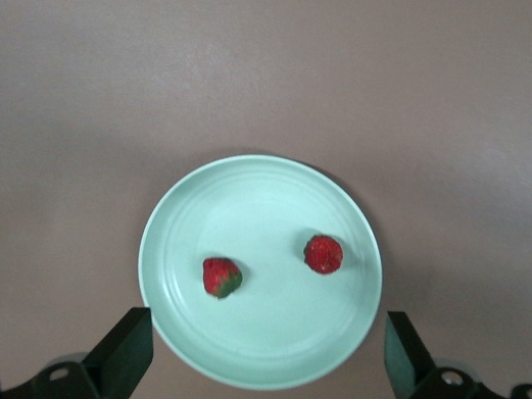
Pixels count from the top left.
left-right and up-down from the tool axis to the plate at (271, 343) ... 0.01 m to the left and 0.09 m down
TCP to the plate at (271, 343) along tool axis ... 0.18 m
